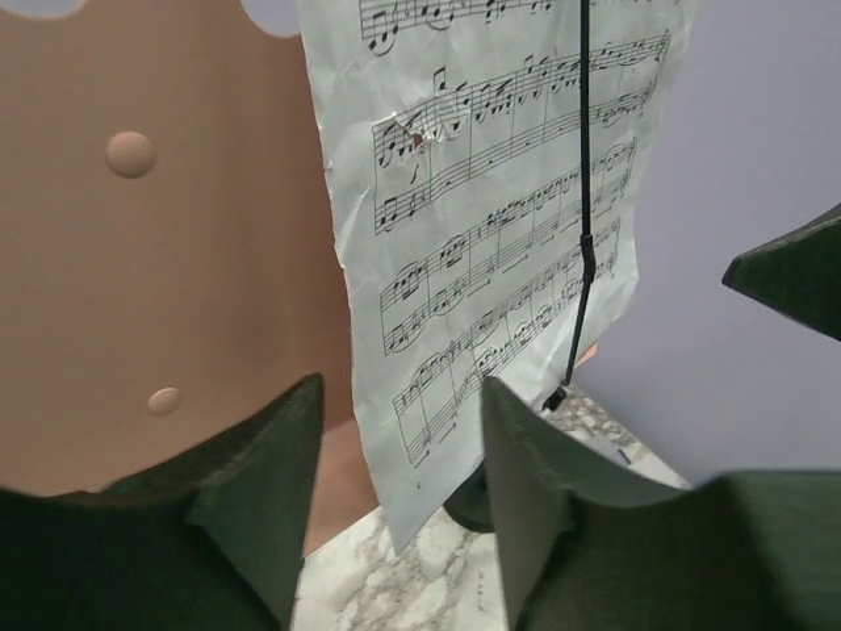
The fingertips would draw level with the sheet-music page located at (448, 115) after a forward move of 5.7 cm.
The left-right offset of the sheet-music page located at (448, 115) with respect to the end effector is 1.4 cm right.
